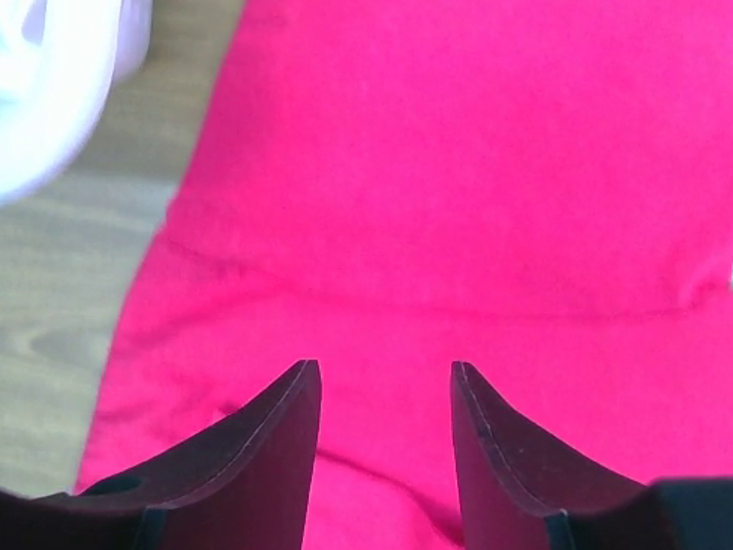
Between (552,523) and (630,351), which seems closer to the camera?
(552,523)

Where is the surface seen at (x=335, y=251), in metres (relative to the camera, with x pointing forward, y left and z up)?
(0.228, 0.012, 0.009)

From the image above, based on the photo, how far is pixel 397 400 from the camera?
237 millimetres

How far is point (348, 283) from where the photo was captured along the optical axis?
23.0 cm

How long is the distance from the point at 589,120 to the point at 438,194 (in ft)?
0.200

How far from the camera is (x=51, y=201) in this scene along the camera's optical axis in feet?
0.772

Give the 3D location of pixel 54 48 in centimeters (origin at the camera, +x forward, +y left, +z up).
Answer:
(12.0, 6.0, 4.4)

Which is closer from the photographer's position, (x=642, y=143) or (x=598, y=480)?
(x=598, y=480)

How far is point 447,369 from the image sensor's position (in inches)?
9.17

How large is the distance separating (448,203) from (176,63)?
0.112 metres

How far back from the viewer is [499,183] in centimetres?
21.7

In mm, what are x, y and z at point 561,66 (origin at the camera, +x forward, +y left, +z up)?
(208, -70, 74)

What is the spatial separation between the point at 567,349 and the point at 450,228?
0.221 feet

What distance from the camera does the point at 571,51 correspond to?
20.6cm

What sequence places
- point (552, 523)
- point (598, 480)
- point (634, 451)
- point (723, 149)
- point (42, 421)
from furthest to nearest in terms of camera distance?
point (42, 421)
point (634, 451)
point (723, 149)
point (598, 480)
point (552, 523)

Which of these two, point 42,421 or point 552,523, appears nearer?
point 552,523

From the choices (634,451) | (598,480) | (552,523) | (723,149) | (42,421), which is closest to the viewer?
(552,523)

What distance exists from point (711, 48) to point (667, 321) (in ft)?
0.330

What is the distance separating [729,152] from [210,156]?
19.2 centimetres

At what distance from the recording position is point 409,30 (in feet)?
0.690

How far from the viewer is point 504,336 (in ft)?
0.749

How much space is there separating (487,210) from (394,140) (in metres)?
0.043

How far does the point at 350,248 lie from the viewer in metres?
0.227
